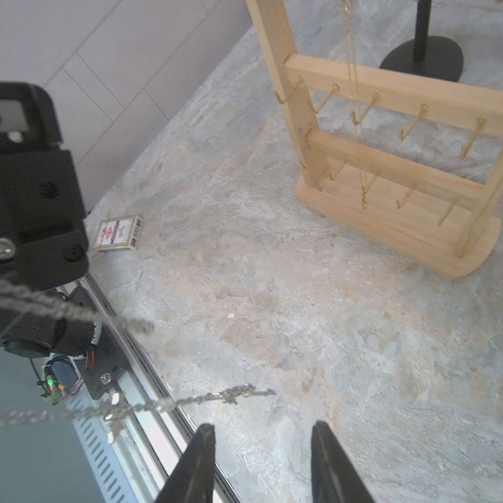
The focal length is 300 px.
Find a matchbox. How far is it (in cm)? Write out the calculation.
Pixel: (118, 233)
Edges: (117, 218), (119, 250)
Size in the image = sqrt((119 - 117)**2 + (250 - 218)**2) = 32 px
Actual size ~ 6.3 cm
Distance from the camera = focal length * actual size / size in the image = 300 * 6.3 / 32 = 59.1 cm
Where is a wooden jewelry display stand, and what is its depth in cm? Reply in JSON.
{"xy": [401, 94], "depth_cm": 23.4}
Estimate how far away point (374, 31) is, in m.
0.527
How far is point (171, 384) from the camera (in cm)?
42.3
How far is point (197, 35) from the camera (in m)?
0.685
